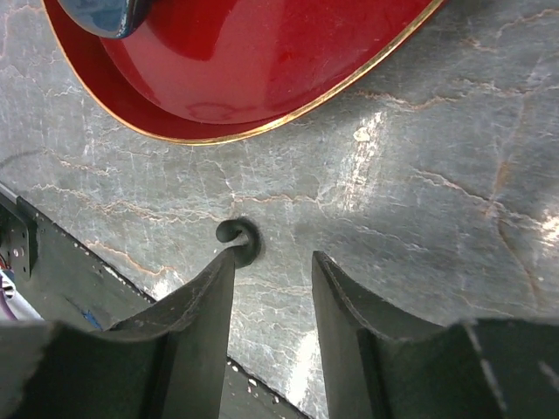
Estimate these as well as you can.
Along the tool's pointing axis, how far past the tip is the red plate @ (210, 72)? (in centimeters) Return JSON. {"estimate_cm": 9.1}
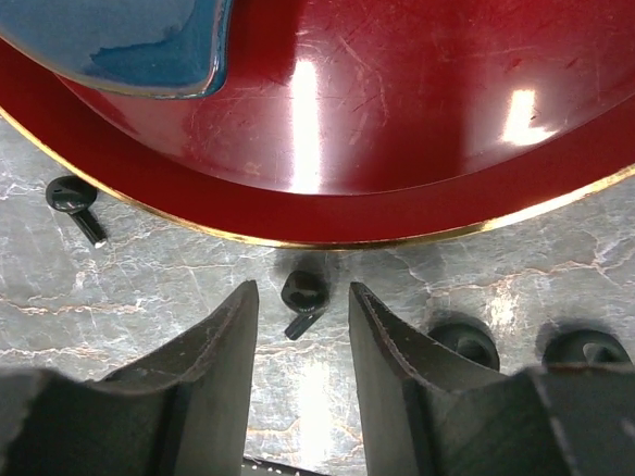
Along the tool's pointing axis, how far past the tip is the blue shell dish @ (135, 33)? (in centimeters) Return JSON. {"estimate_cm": 3.4}
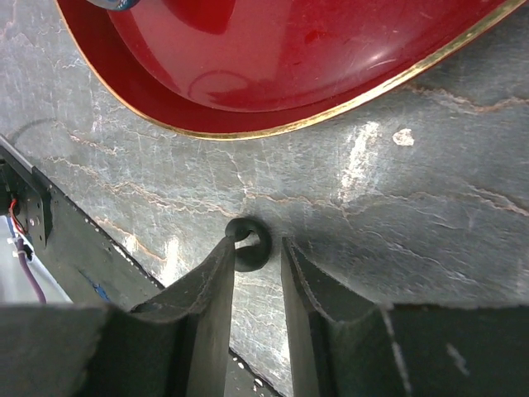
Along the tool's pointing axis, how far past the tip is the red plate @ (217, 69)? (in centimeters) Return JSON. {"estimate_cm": 6.5}
